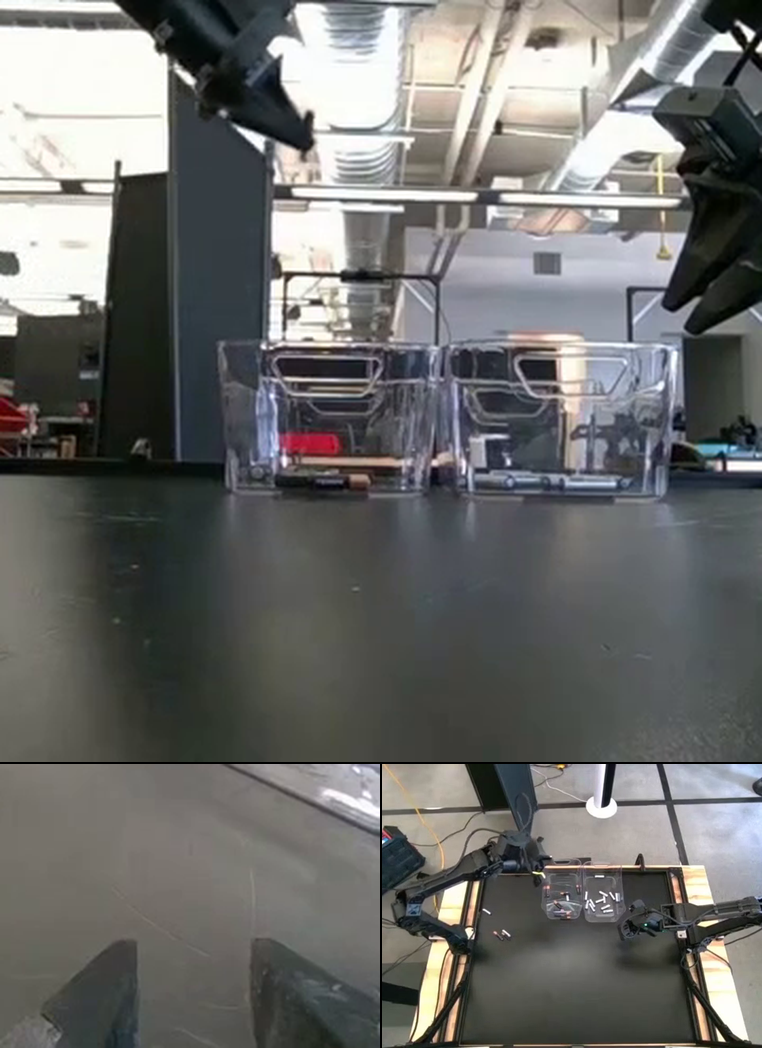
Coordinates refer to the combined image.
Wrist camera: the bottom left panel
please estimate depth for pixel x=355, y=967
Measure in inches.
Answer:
8.4 in.
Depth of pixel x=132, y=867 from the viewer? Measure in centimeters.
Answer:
25.0 cm.
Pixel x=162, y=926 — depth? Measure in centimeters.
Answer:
24.1 cm.
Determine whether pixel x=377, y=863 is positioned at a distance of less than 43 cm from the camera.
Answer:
Yes.
